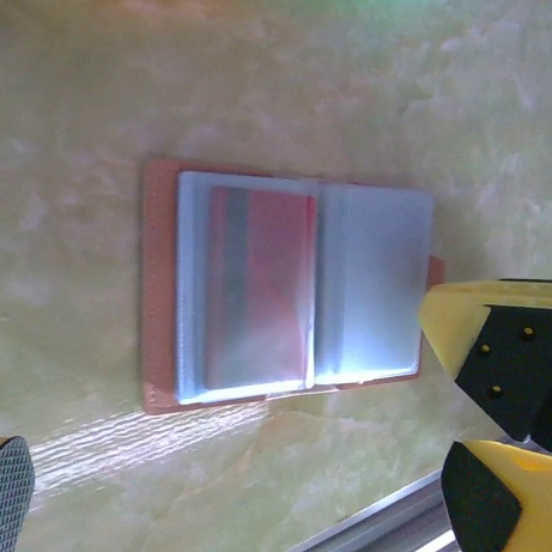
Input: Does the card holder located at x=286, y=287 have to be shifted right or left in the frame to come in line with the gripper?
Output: left
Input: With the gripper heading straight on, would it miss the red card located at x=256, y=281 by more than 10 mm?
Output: yes
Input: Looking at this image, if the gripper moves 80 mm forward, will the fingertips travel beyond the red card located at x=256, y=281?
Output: no
